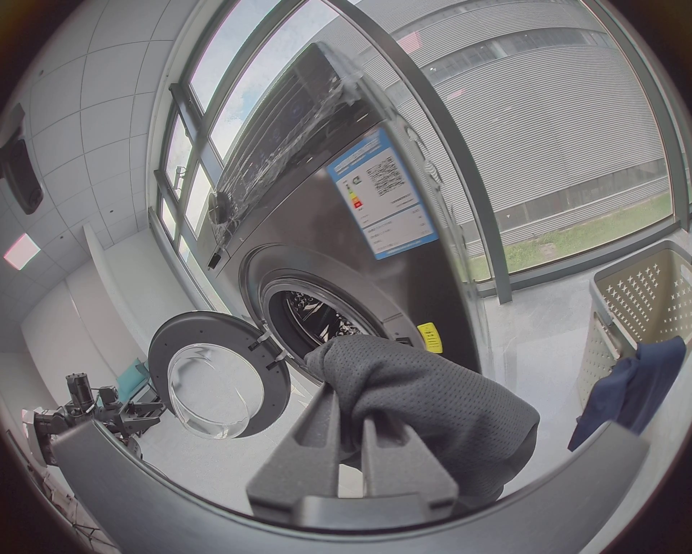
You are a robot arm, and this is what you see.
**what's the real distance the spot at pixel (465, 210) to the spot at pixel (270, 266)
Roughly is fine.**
The spot at pixel (465, 210) and the spot at pixel (270, 266) sit about 827 millimeters from each other.

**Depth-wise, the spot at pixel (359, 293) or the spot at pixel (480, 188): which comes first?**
Of the two, the spot at pixel (359, 293) and the spot at pixel (480, 188), the one nearest the camera is the spot at pixel (359, 293).

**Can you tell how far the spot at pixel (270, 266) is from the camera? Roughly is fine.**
In this image, the depth of the spot at pixel (270, 266) is roughly 328 millimeters.

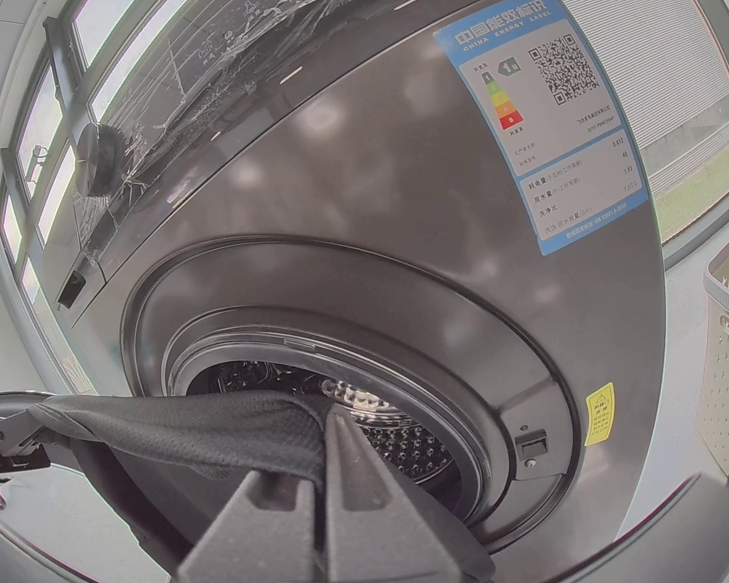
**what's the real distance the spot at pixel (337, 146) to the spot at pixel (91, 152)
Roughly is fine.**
The spot at pixel (337, 146) and the spot at pixel (91, 152) sit about 190 millimeters from each other.

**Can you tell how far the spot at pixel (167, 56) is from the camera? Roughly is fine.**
In this image, the depth of the spot at pixel (167, 56) is roughly 104 millimeters.

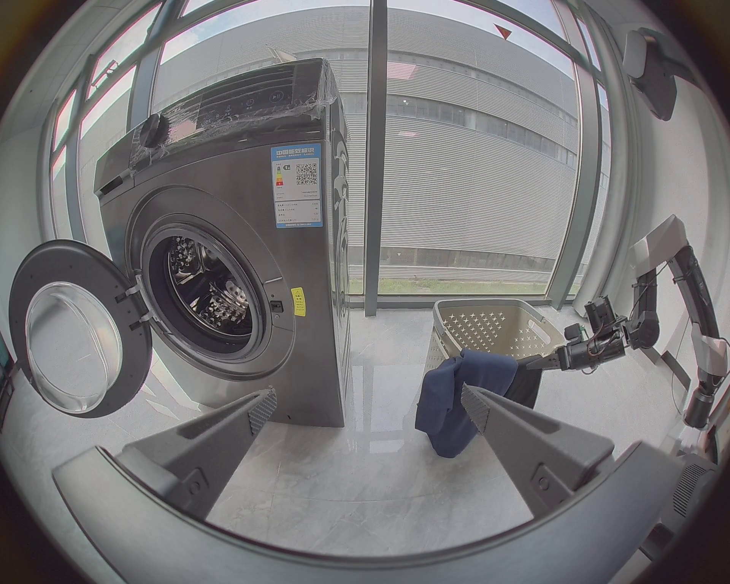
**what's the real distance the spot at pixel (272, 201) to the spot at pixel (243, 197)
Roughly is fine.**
The spot at pixel (272, 201) and the spot at pixel (243, 197) sit about 46 millimeters from each other.

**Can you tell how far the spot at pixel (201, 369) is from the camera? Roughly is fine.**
In this image, the depth of the spot at pixel (201, 369) is roughly 425 millimeters.

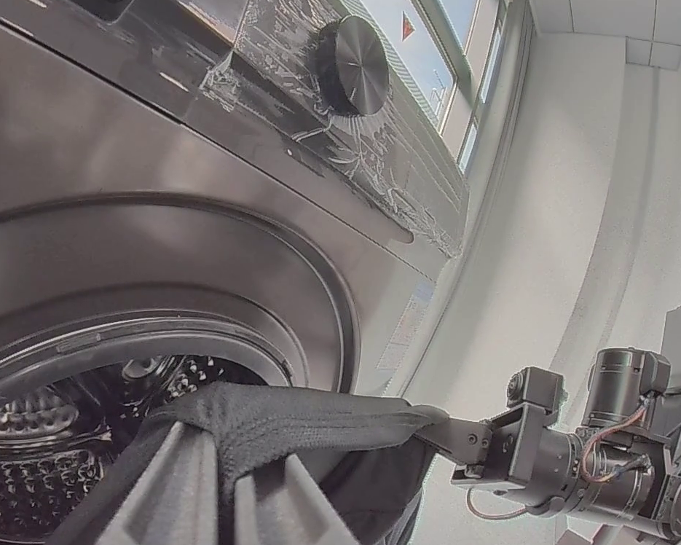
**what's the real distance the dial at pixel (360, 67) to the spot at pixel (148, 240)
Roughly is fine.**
The dial at pixel (360, 67) and the spot at pixel (148, 240) sit about 152 millimeters from each other.

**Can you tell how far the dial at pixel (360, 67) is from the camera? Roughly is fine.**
In this image, the depth of the dial at pixel (360, 67) is roughly 201 millimeters.

